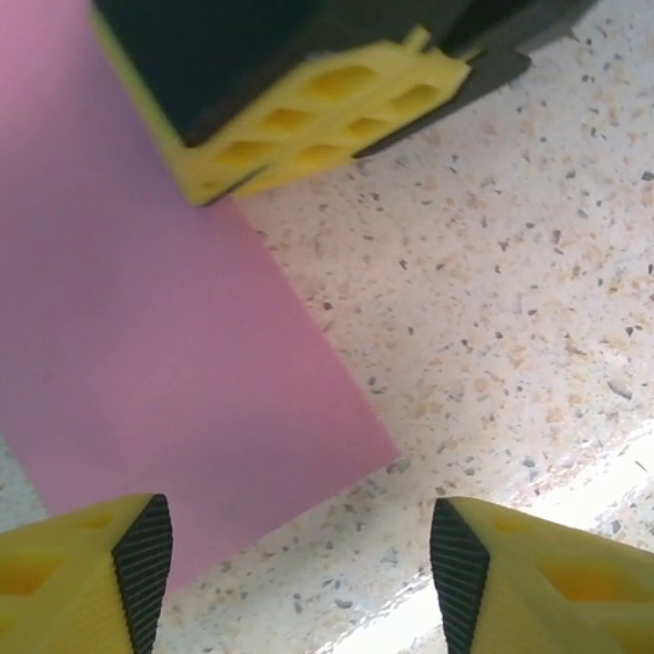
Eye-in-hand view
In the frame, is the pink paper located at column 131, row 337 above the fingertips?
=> Yes.
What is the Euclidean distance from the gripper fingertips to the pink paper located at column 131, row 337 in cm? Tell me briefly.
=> Roughly 7.4 centimeters.
